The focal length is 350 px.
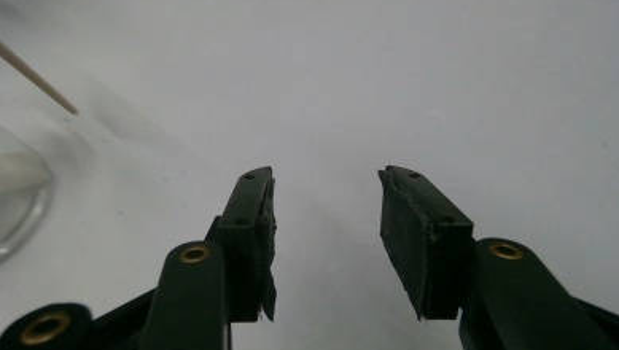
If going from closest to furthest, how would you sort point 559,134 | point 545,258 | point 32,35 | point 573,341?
point 573,341 → point 545,258 → point 559,134 → point 32,35

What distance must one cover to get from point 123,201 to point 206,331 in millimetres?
150

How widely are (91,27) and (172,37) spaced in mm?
74

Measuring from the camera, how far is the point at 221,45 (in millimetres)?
234

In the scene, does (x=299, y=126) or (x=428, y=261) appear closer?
(x=428, y=261)

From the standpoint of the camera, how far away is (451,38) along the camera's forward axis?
218 millimetres

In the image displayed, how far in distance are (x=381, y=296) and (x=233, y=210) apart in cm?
9.0

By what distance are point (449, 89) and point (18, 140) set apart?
26.1 cm

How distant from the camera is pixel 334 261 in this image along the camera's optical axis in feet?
0.499

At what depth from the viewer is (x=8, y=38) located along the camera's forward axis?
10.25 inches

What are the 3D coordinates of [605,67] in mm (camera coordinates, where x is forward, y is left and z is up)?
(197, -165, 60)

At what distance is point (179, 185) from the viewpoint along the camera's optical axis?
179 millimetres

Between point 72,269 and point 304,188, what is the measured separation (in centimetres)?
11.7

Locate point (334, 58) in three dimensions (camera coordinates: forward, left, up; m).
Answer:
(0.218, -0.016, 0.074)

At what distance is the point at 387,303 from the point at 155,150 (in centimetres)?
14.5

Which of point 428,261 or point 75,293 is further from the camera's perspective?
point 75,293

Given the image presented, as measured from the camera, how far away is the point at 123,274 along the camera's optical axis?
0.514ft

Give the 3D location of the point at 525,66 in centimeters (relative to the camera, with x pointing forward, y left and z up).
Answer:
(20.2, -12.5, 6.3)

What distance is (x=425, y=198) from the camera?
79mm

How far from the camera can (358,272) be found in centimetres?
14.9

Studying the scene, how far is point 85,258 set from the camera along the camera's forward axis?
162mm

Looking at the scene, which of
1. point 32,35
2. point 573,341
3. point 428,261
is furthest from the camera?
point 32,35

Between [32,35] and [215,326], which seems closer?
[215,326]
